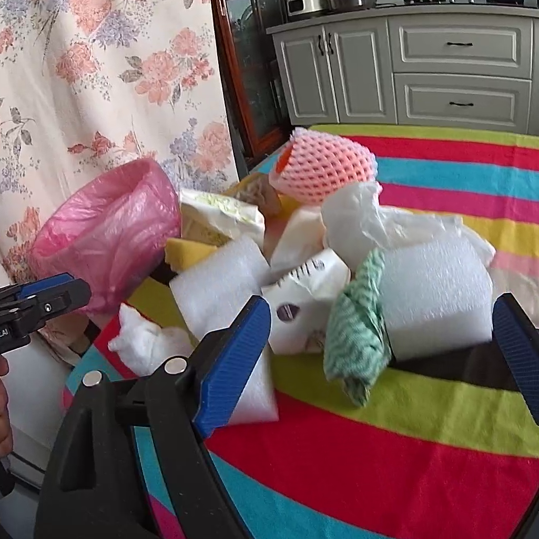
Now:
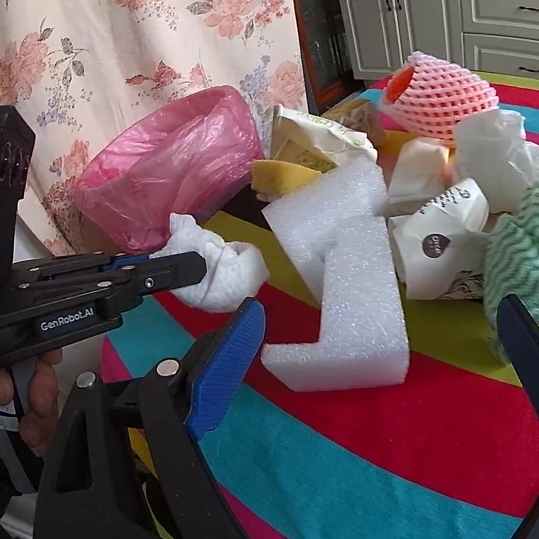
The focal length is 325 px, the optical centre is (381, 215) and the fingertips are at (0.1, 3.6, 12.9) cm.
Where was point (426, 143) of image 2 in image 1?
[309, 212]
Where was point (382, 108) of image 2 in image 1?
[271, 182]
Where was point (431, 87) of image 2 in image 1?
[309, 162]
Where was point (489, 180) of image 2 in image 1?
[348, 248]
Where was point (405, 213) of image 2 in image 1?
[273, 283]
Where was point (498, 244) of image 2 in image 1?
[332, 311]
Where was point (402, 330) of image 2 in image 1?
[266, 380]
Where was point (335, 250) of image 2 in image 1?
[213, 319]
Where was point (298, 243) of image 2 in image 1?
[192, 312]
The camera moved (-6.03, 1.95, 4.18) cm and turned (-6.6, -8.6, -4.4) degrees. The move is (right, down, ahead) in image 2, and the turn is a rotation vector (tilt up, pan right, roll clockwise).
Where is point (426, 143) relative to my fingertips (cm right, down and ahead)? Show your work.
Same point in image 1: (309, 212)
Lens distortion: small
Without the rotation = (309, 212) rotated by (6.6, 8.6, 4.4) degrees = (360, 171)
Parallax in x = 360 - 426 = -66 px
Pixels from centre = 360 - 381 = -21 px
Depth = (focal length * move right - pixels from centre * move ahead) / parallax = (325 * (-6.03) - (-21) * 4.18) / (-66) = (-1959.75 - (-87.78)) / (-66) = -1871.97 / (-66) = 28.4 cm
Right of the camera ~ 4.0 cm
Down from the camera ~ -6.4 cm
From the fingertips = (right, down, depth) - fingertips = (4.0, -6.4, 28.4) - (0.1, 3.6, 12.9) = (3.9, -10.0, 15.5) cm
Would closing now pinch that exact spot? no
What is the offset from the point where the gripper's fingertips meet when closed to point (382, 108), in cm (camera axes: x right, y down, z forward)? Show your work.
Same point in image 1: (271, 182)
Lens distortion: too large to triangulate
Depth by eye ~ 28.0 cm
Right of the camera ~ 0.1 cm
Down from the camera ~ -9.7 cm
From the fingertips = (right, down, depth) - fingertips = (0.1, -9.7, 28.0) - (0.1, 3.6, 12.9) = (0.0, -13.3, 15.1) cm
Would closing now pinch that exact spot? no
